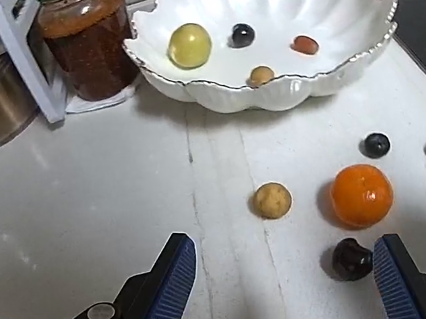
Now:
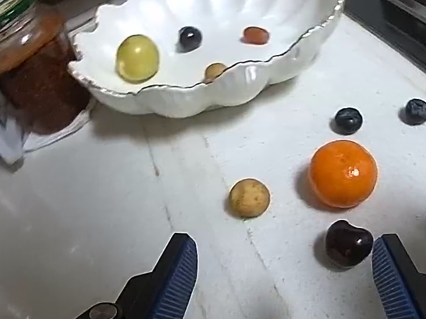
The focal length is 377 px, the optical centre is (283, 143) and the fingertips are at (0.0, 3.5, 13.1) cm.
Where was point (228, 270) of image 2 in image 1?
[240, 263]
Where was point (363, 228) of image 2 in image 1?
[370, 248]
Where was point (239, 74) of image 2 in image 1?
[284, 85]
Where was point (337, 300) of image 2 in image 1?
[334, 309]
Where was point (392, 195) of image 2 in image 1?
[401, 223]
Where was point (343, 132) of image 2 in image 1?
[370, 155]
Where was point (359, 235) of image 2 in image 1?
[363, 255]
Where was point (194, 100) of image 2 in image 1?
[238, 100]
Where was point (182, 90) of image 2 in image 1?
[229, 90]
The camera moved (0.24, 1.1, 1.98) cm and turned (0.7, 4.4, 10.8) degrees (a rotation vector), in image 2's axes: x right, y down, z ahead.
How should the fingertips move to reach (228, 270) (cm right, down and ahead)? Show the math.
In image 1: (240, 263)
Lens distortion: small
Without the rotation = (240, 263) rotated by (-0.7, -4.4, -10.8) degrees = (234, 278)
Shift in y = 278 - 270 = 8 px, too small to triangulate
Depth ≈ 23.4 cm
Right of the camera ≈ -3.6 cm
Down from the camera ≈ 8.2 cm
From the fingertips = (right, down, depth) - fingertips = (-3.6, 8.2, 23.4) - (0.0, 3.5, 13.1) = (-3.6, 4.7, 10.3) cm
Between the fingers? no
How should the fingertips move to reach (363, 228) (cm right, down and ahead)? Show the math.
In image 1: (370, 248)
Lens distortion: small
Without the rotation = (370, 248) rotated by (-0.7, -4.4, -10.8) degrees = (359, 236)
Shift in y = 236 - 228 = 8 px, too small to triangulate
Depth ≈ 23.9 cm
Right of the camera ≈ 5.3 cm
Down from the camera ≈ 5.5 cm
From the fingertips = (right, down, depth) - fingertips = (5.3, 5.5, 23.9) - (0.0, 3.5, 13.1) = (5.3, 2.0, 10.8) cm
Between the fingers? no
